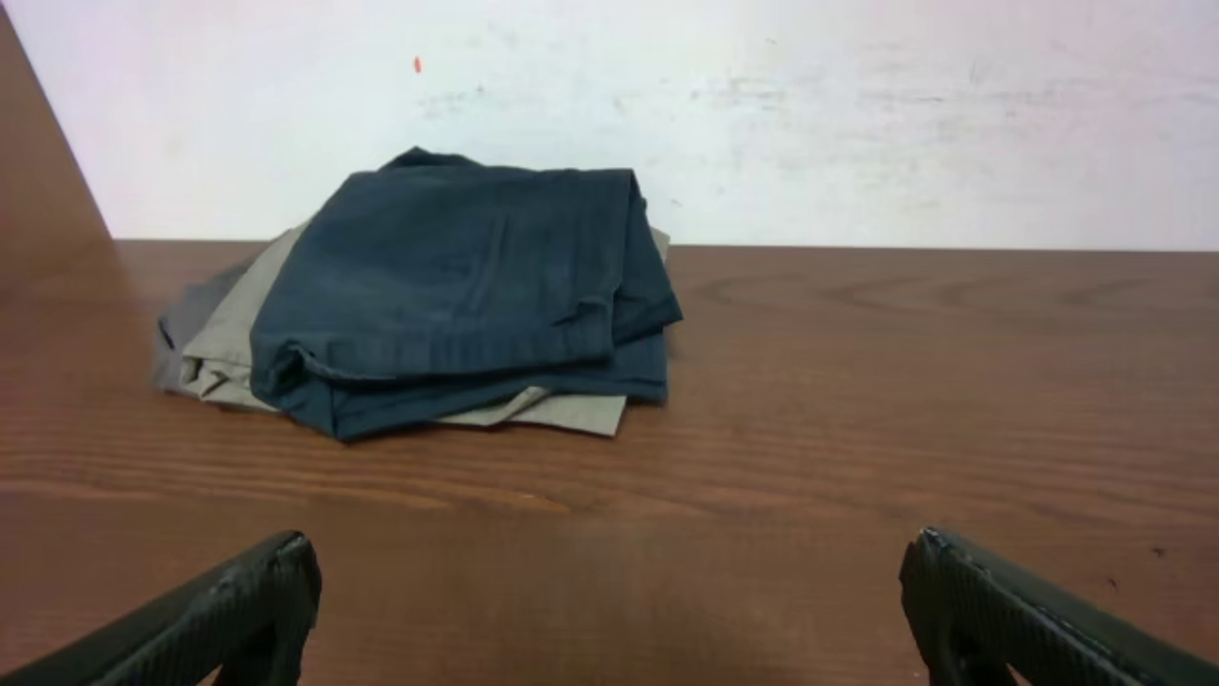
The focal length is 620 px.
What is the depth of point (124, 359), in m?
0.452
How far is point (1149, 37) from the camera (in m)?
0.505
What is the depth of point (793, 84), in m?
0.538
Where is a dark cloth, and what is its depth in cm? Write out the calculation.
Position in the image: (471, 286)
Endpoints: (261, 309), (660, 260)
Size in the image = √((660 - 261)² + (309 - 260)²) = 402 px
Actual size ≈ 25.7 cm
Distance from the camera = focal length · actual size / size in the image = 620 · 25.7 / 402 = 39.6 cm
